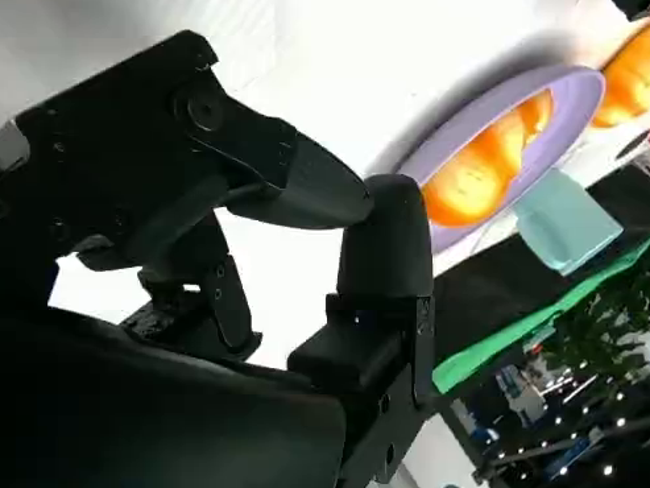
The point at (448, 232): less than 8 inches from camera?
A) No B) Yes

A

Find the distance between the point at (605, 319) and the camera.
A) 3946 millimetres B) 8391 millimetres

A

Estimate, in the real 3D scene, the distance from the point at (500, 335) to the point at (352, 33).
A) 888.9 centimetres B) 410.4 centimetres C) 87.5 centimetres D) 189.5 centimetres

C

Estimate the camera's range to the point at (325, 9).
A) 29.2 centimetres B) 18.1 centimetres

B

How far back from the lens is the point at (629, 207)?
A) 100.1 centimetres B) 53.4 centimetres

A

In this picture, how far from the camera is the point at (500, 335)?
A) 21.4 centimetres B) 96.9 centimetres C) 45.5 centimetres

B

